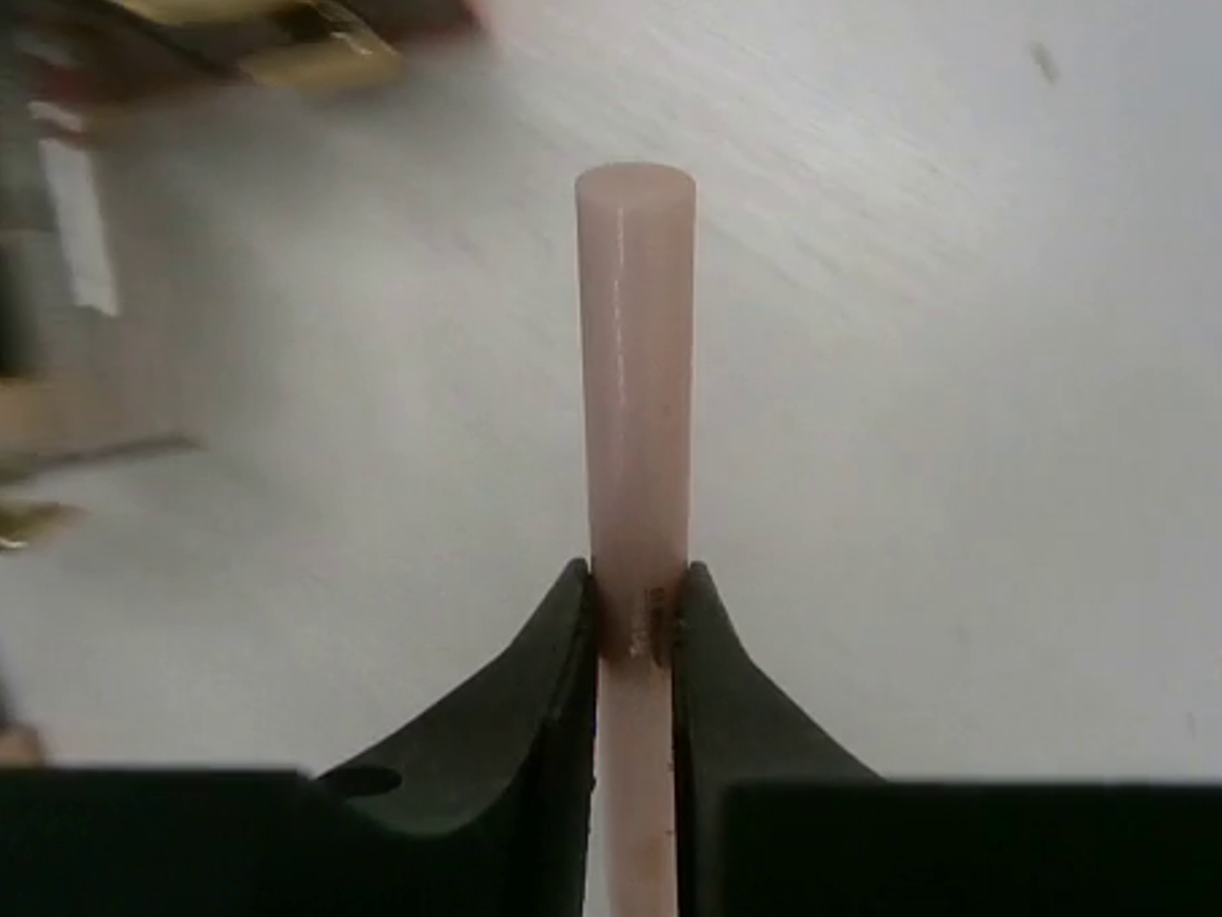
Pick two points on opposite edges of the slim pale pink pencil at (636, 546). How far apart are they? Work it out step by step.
Physical size ≈ 1.3 cm
Endpoints: (592, 546), (686, 546)
Size in the image = 686 − 592 = 94 px
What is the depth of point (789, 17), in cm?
32.2
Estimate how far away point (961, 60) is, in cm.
32.2
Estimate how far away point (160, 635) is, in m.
0.347
